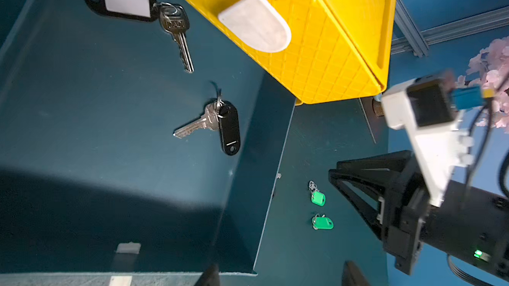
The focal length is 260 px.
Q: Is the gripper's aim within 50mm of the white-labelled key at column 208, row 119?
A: no
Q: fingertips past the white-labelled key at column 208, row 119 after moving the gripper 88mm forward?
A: no
